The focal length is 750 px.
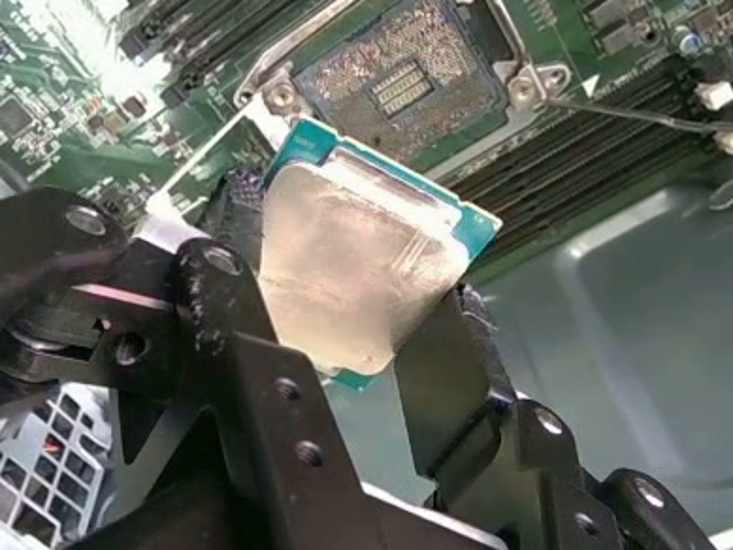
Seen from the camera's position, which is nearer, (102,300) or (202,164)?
(102,300)

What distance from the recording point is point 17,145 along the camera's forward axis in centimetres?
27.0

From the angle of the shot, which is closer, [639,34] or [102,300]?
[102,300]

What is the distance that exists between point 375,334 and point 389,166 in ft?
0.119

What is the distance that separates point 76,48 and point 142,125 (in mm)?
34

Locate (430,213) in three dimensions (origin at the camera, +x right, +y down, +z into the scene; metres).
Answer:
(0.012, -0.011, 0.143)

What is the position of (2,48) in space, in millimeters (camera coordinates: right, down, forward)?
(-126, -79, 252)

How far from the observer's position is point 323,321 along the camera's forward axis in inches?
6.06

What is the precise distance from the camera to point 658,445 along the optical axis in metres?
0.221

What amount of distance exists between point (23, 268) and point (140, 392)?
0.092ft

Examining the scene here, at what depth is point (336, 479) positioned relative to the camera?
0.077m

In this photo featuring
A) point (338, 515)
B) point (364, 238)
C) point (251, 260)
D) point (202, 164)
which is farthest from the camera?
point (202, 164)

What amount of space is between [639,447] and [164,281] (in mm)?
164

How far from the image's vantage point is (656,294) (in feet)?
0.880

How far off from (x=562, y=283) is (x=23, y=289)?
0.788ft

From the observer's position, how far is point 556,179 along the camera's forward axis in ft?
0.960

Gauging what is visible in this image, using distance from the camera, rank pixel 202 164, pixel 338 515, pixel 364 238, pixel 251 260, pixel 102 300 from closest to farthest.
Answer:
1. pixel 338 515
2. pixel 102 300
3. pixel 251 260
4. pixel 364 238
5. pixel 202 164

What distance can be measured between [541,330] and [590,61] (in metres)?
0.096

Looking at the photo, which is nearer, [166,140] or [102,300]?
[102,300]

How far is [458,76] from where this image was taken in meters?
0.266

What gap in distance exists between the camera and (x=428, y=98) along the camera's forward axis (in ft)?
0.887

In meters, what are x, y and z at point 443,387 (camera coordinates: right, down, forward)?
(0.014, 0.021, 0.139)

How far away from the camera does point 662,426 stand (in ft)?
0.738
